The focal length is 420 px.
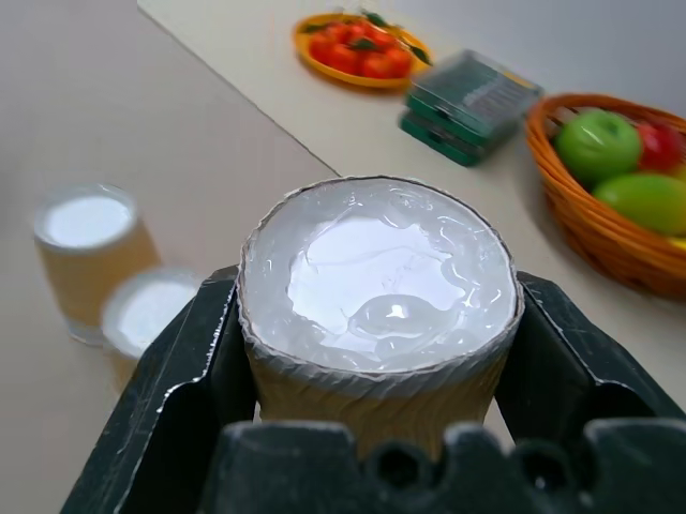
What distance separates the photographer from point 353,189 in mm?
93

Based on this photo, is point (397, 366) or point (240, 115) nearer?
point (397, 366)

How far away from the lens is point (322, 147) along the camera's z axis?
0.45m

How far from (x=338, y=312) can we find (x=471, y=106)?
1.435 ft

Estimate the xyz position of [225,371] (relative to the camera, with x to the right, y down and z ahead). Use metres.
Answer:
(-0.017, 0.018, 0.064)

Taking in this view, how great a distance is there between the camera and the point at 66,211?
233 mm

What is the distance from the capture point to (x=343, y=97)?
1.709 ft

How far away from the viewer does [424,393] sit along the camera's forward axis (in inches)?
2.56

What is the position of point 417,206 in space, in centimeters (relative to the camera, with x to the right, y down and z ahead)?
(1.7, -1.0, 9.1)

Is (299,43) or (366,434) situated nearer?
(366,434)

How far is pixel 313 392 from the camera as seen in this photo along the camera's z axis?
6.5 cm

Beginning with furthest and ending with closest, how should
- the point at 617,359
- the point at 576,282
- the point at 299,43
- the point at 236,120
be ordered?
the point at 299,43, the point at 236,120, the point at 576,282, the point at 617,359

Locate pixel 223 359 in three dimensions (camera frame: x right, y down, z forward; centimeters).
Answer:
(-1.7, 1.6, 6.3)

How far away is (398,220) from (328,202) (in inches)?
0.60

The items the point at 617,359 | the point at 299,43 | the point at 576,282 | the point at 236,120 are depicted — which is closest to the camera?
the point at 617,359

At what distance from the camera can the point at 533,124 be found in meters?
0.41

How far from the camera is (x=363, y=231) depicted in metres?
0.09

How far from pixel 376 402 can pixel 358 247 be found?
31 mm

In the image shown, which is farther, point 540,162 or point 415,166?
point 415,166

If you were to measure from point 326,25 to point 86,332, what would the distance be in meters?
0.50

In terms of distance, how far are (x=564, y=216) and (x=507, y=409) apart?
14.08 inches

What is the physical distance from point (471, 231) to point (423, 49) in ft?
1.97

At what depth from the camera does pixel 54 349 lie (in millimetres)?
260
